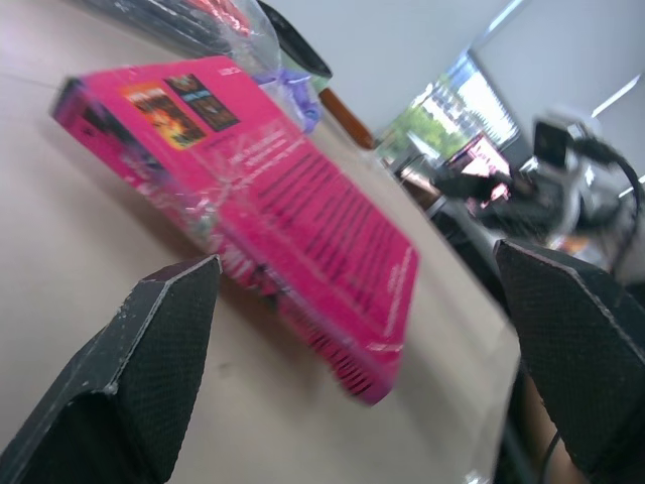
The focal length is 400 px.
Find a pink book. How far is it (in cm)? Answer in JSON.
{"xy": [188, 130], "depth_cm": 20.4}
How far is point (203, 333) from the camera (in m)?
0.088
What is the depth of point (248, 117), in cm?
25.8
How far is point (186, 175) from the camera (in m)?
0.185
